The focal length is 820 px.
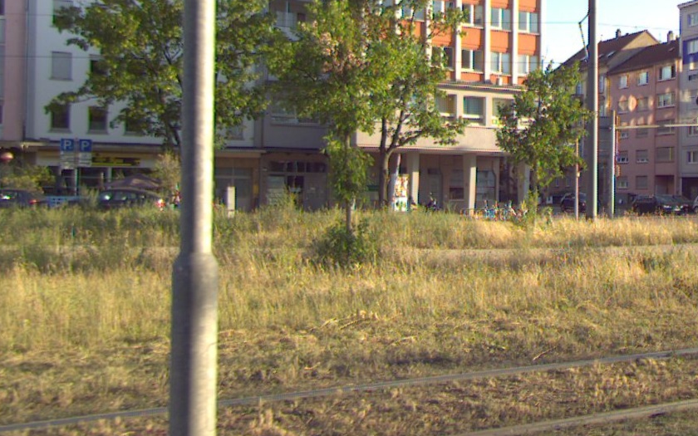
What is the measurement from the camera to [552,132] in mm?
21782

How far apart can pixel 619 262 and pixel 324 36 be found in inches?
248

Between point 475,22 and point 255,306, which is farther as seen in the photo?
point 475,22

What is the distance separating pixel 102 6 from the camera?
46.1 meters

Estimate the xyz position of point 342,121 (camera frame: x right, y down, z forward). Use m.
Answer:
(-0.07, -1.64, 14.64)

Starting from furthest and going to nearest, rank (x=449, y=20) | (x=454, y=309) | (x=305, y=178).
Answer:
(x=305, y=178) → (x=449, y=20) → (x=454, y=309)

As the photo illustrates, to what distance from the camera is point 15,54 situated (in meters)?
50.3

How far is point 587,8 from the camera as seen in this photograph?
2527 centimetres

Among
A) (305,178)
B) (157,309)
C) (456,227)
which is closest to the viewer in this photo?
(157,309)

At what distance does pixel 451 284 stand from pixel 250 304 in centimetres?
325

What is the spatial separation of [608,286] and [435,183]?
154ft

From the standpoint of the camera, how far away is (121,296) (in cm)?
1119

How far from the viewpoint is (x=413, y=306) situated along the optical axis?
9.55 m

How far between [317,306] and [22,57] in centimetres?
4523

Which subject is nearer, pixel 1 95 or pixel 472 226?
pixel 472 226

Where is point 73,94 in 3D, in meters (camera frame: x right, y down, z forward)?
(-13.07, -5.87, 42.85)

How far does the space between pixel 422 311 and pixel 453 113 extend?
141ft

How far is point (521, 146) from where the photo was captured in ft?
70.1

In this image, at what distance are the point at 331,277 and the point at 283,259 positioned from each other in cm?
140

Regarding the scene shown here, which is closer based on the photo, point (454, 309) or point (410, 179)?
point (454, 309)

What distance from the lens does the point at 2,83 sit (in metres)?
50.2

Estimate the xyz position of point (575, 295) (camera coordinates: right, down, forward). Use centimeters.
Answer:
(286, 95, 1007)

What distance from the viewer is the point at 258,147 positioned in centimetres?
5443
